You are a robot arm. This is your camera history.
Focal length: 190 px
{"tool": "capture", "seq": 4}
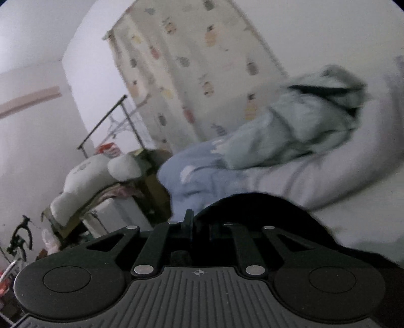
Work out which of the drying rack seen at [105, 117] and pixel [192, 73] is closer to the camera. pixel [192, 73]
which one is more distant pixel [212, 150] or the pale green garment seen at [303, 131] pixel [212, 150]
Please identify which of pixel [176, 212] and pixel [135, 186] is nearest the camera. pixel [176, 212]
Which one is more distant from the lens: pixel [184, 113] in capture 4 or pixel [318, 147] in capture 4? pixel [184, 113] in capture 4
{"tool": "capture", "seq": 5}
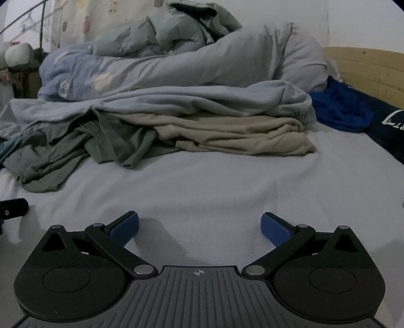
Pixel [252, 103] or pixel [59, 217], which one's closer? pixel [59, 217]
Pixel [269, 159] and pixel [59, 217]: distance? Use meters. 0.251 m
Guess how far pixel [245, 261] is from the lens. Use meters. 0.124 m
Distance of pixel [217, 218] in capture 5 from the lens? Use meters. 0.161 m
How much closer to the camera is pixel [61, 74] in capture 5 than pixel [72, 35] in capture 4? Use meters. 0.886 m
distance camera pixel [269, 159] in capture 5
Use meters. 0.237 m
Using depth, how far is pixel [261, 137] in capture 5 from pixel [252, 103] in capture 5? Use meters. 0.099 m
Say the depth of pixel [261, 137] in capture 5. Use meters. 0.243 m
